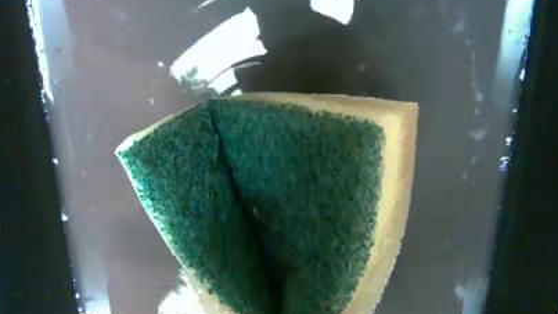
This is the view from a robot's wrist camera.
> Identify the one closer to the camera: the spot at column 436, row 253 or the spot at column 420, row 6. Answer in JSON.
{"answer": "spot at column 420, row 6"}
> Identify the one closer to the camera: the spot at column 555, row 57 or the spot at column 136, row 100. Answer in JSON.
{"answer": "spot at column 555, row 57"}
> Now find how far the spot at column 136, row 100 is from the spot at column 555, row 57. Report lengths in m. Answer in JSON.
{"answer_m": 0.142}
> What's the distance to the spot at column 18, row 174 from the camera position, in m? Answer in JSON.
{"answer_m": 0.158}
> please estimate depth for the spot at column 100, row 89
Report lengths in m. Answer in JSON.
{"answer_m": 0.167}
> camera to the spot at column 517, row 300 distance pls
Report lengths in m. Answer in JSON.
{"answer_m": 0.163}
